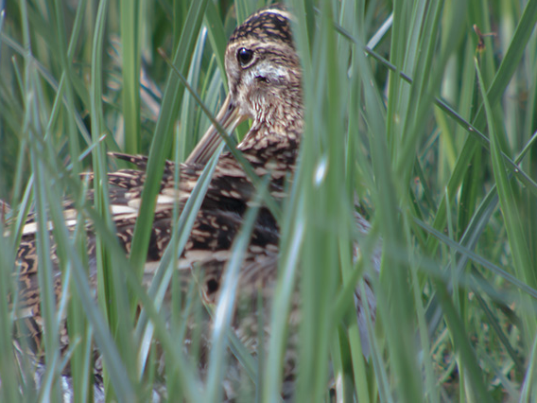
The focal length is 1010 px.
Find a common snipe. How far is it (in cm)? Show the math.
Location: (228, 184)
Opposite edges: (39, 347), (300, 71)
Size in the image = √((300 − 39)² + (347 − 71)²) = 380 px
True size ≈ 14.5 cm
Distance from the camera = focal length × true size / size in the image = 1010 × 14.5 / 380 = 38.5 cm
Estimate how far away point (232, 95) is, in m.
0.440
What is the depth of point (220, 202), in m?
0.373
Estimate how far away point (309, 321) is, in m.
0.248
